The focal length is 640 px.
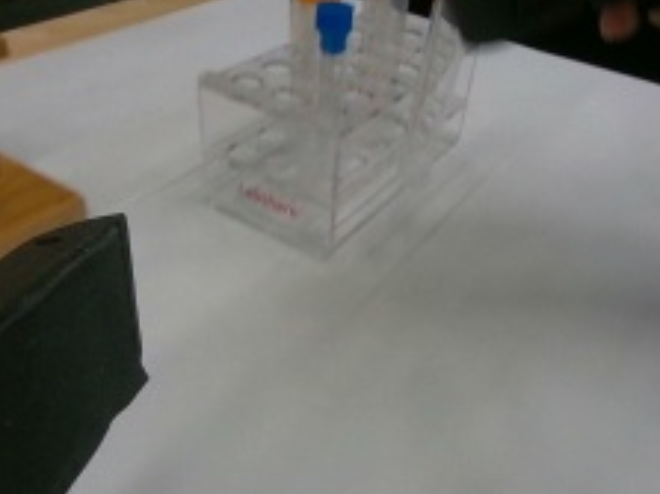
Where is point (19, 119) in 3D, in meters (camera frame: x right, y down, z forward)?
(-0.189, -0.078, 0.406)

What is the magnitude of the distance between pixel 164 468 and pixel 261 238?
0.132 meters

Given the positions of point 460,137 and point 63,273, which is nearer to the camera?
point 63,273

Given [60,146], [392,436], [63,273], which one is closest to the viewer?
[63,273]

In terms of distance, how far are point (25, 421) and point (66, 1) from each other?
2.519 metres

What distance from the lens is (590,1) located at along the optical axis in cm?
18.7

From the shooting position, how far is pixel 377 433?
240 millimetres

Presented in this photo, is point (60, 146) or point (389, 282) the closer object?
point (389, 282)

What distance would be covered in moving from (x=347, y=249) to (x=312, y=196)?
0.038 metres

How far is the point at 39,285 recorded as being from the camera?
7.2cm

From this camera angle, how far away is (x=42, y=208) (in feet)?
1.022

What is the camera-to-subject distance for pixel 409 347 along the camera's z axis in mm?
275

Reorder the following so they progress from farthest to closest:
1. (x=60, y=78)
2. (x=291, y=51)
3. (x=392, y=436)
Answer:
(x=60, y=78)
(x=291, y=51)
(x=392, y=436)

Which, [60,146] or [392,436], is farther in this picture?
[60,146]

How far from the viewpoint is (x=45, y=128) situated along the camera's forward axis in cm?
40.0

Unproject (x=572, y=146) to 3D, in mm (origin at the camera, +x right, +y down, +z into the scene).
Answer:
(167, -69, 426)

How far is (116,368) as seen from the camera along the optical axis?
0.086 meters

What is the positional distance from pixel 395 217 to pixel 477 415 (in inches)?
5.21

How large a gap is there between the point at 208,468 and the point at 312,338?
71 millimetres

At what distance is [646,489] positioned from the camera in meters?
0.223

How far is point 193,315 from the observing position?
0.284 m

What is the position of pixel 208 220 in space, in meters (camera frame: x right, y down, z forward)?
(-0.062, -0.014, 0.338)

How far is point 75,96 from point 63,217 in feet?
0.497
